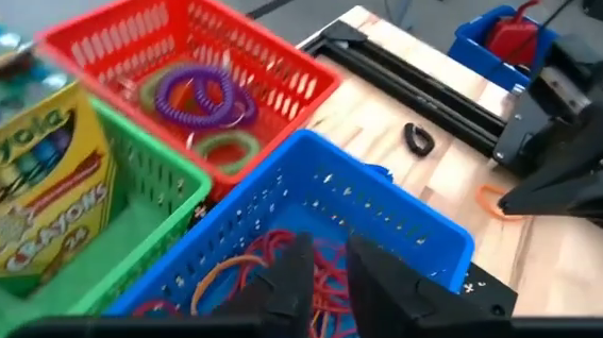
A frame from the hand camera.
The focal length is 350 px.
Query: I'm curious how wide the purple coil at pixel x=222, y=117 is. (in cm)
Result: 5.1
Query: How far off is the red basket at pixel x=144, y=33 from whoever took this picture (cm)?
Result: 24.9
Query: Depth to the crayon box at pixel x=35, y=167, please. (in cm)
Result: 13.6
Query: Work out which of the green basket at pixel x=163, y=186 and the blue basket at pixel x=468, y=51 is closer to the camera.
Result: green basket
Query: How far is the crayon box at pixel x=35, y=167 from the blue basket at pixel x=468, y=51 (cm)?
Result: 188.9
